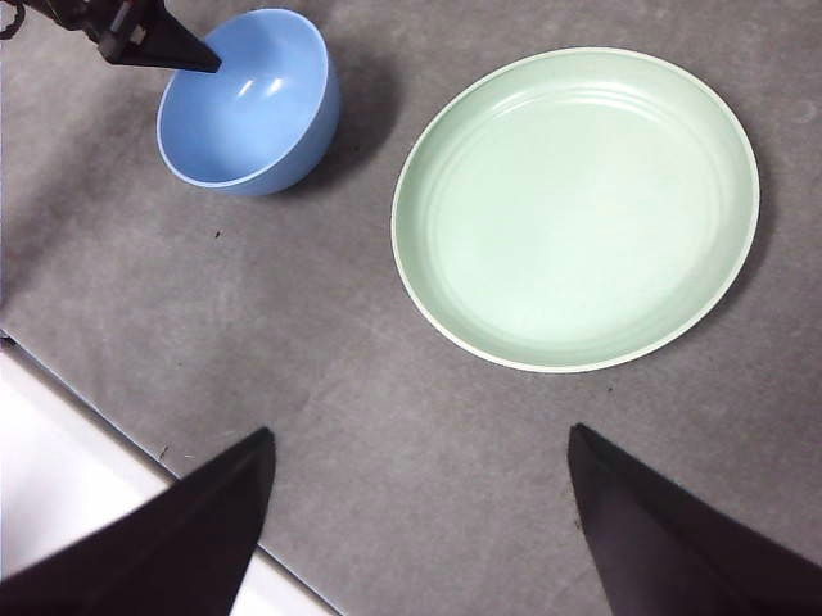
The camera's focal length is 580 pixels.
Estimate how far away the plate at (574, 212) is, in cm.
32.0
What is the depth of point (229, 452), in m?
0.108
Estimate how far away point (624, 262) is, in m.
0.328
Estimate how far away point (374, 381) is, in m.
0.360
